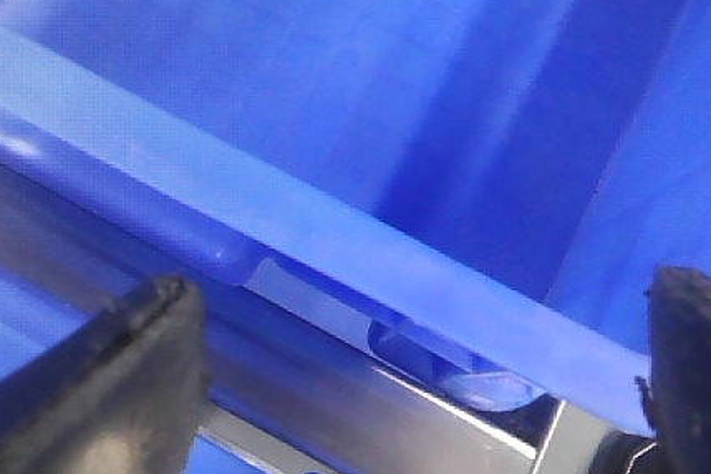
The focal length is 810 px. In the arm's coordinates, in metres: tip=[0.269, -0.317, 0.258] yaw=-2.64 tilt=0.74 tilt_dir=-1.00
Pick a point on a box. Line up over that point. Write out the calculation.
Box: at (382, 259)
Where the gripper would land: (427, 428)
Offset right in the picture ~ -0.008 m
Offset up in the picture ~ 0.027 m
Picture right, in the arm's axes = (cos(yaw), sin(yaw)) = (cos(-2.64), sin(-2.64)) = (-0.877, -0.481)
Picture up, in the arm's axes = (-sin(yaw), cos(yaw)) = (0.481, -0.877)
Move = offset right * picture right + offset up * picture up = -0.008 * (-0.877, -0.481) + 0.027 * (0.481, -0.877) = (0.020, -0.020) m
Goal = tip + move = (0.269, -0.317) + (0.020, -0.020) = (0.289, -0.337) m
Length of the move = sqrt(0.020**2 + (-0.020)**2) = 0.028 m
Lined up already (within 0.02 m)? 0.028 >= 0.02, so no
